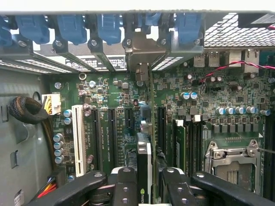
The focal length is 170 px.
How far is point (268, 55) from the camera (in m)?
0.209
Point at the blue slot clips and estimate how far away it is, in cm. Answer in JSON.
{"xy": [109, 27], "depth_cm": 8.7}
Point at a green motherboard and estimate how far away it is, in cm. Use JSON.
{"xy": [206, 112], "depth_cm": 21.6}
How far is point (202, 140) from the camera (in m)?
0.214
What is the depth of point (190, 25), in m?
0.088
